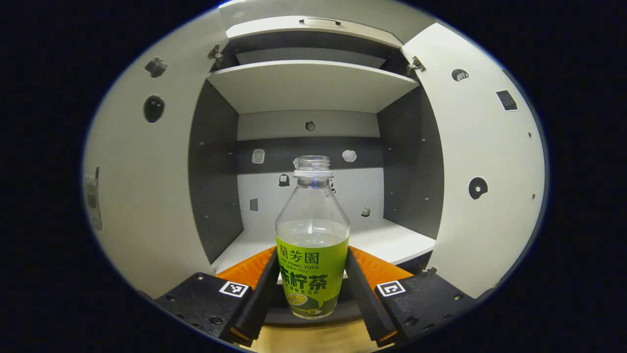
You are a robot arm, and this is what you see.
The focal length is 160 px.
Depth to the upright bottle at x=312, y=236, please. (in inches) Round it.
Estimated at 4 inches.
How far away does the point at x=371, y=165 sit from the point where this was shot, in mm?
The camera is 493 millimeters from the point at x=371, y=165.
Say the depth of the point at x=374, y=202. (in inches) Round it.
20 inches from the camera.
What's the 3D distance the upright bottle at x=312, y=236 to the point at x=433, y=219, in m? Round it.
0.33 meters
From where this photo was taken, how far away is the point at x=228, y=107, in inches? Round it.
About 14 inches.
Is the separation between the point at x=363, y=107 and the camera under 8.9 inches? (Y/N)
N
